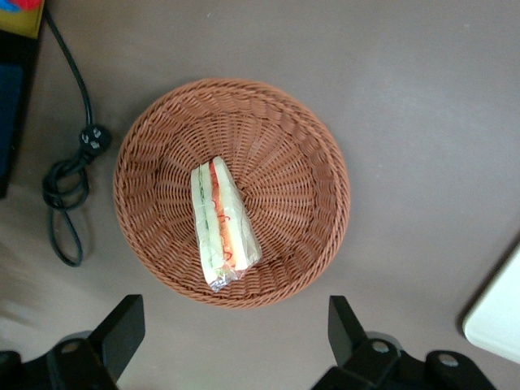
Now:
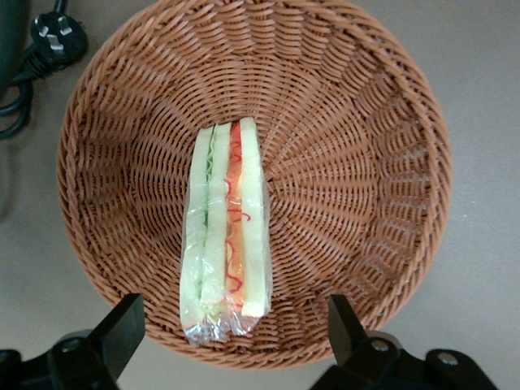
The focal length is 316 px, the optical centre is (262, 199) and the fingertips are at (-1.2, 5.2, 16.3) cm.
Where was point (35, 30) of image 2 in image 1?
[82, 140]
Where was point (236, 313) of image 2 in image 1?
[232, 270]
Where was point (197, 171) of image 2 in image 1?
[196, 198]
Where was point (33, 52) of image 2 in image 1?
[83, 152]
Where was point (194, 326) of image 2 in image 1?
[214, 282]
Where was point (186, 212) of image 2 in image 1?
[195, 223]
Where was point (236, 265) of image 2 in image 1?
[227, 246]
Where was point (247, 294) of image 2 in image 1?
[235, 259]
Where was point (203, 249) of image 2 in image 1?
[208, 242]
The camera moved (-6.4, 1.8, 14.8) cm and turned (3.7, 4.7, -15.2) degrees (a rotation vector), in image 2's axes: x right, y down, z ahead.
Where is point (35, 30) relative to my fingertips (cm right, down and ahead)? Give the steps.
In image 1: (82, 140)
Lens distortion: small
With the camera's turn undone = (82, 140) rotated by (-3.7, -4.7, 15.2) degrees = (70, 108)
Parallax in y = 108 - 30 = 78 px
Pixels from centre = 108 - 199 = -91 px
Depth = (focal length × move down - pixels from centre × move ahead) / parallax = (316 × 1.8 - (-91) × 14.8) / 78 = (568.8 - (-1346.8)) / 78 = 1915.6 / 78 = 24.6 cm
Right of the camera = (x - centre x) × depth / focal length = (35 - 262) × 24.6 / 316 = -17.7 cm
Down from the camera = (y - centre y) × depth / focal length = (30 - 199) × 24.6 / 316 = -13.2 cm
From the fingertips = (right, down, depth) - fingertips = (-17.7, -13.2, 24.6) - (-1.2, 5.2, 16.3) = (-16.5, -18.4, 8.3) cm
Between the fingers? no
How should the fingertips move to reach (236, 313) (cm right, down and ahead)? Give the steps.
In image 1: (232, 270)
Lens distortion: small
With the camera's turn undone = (232, 270) rotated by (-3.7, -4.7, 15.2) degrees = (184, 278)
Parallax in x = 184 - 236 = -52 px
Pixels from centre = 184 - 262 = -78 px
Depth = (focal length × move right - pixels from centre × move ahead) / parallax = (316 × (-6.4) - (-78) × 14.8) / (-52) = (-2022.4 - (-1154.4)) / (-52) = -868 / (-52) = 16.7 cm
Right of the camera = (x - centre x) × depth / focal length = (236 - 262) × 16.7 / 316 = -1.4 cm
Down from the camera = (y - centre y) × depth / focal length = (313 - 199) × 16.7 / 316 = 6.0 cm
From the fingertips = (right, down, depth) - fingertips = (-1.4, 6.0, 16.7) - (-1.2, 5.2, 16.3) = (-0.2, 0.8, 0.4) cm
Between the fingers? yes
